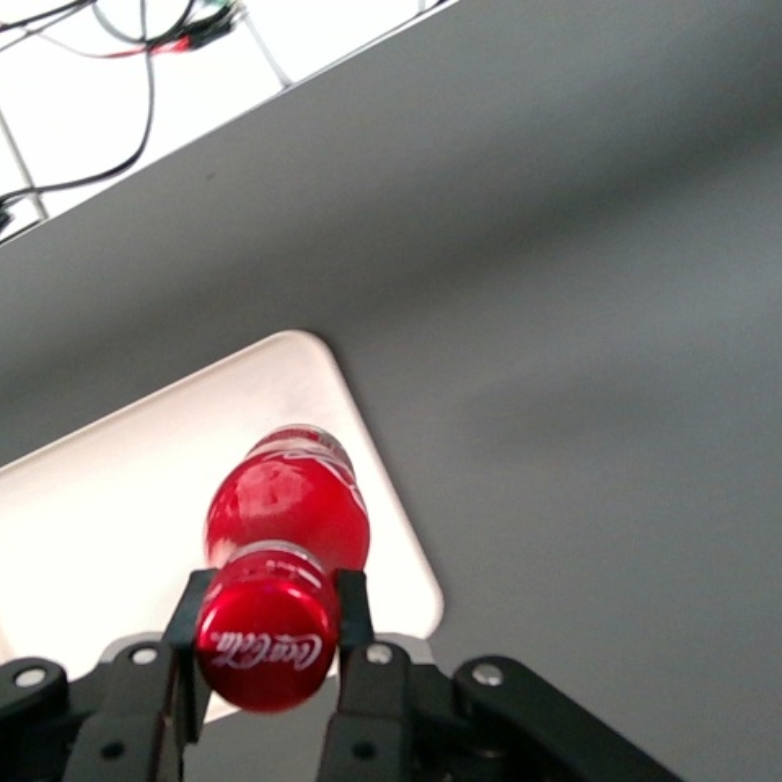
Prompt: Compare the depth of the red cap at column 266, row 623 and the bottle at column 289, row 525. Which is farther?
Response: bottle

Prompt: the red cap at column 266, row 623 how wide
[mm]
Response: 27

